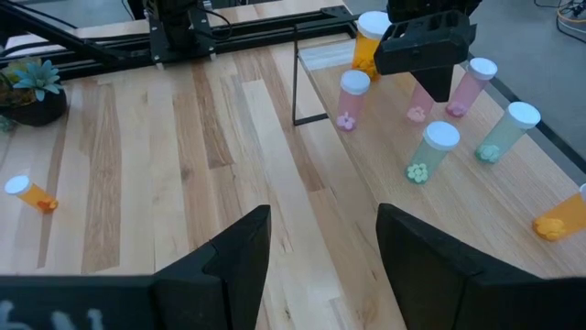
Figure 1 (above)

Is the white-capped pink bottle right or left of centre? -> right
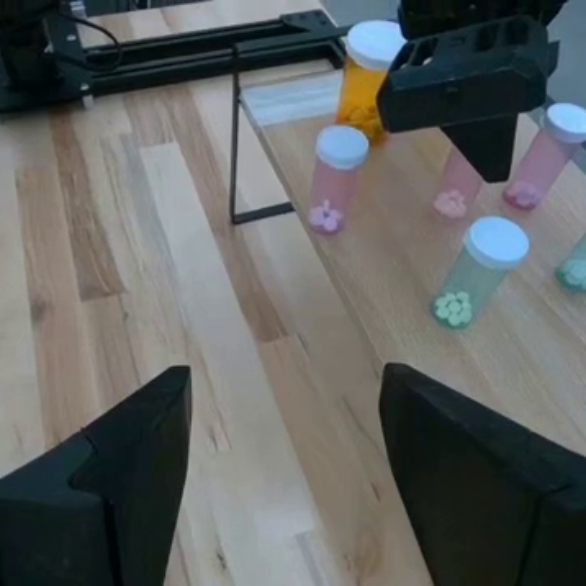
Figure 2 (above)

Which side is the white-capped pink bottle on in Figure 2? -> right
